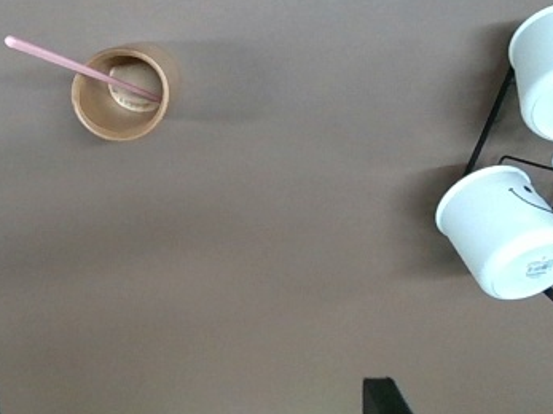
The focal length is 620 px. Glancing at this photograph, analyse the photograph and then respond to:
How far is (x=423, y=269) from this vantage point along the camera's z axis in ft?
2.322

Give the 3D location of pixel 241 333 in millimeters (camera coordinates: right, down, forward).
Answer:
(-42, 144, 719)

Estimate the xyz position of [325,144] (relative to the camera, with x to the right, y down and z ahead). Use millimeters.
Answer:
(51, -67, 655)

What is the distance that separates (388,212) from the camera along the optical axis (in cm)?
68.4

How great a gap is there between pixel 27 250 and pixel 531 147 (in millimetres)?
555

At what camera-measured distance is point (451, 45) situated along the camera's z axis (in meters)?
0.631

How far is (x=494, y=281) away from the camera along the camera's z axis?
0.542 meters

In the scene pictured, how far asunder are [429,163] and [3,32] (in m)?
0.464

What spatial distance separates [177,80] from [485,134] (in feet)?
1.062

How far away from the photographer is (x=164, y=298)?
699 millimetres

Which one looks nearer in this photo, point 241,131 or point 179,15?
point 179,15

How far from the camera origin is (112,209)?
2.174ft

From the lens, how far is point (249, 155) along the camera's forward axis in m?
0.653

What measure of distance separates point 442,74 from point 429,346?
0.312 metres

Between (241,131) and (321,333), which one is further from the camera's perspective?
(321,333)

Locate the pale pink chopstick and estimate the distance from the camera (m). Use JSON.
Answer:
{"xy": [69, 64], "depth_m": 0.477}

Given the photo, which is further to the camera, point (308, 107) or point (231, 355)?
point (231, 355)

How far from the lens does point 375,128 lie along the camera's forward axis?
65.3cm
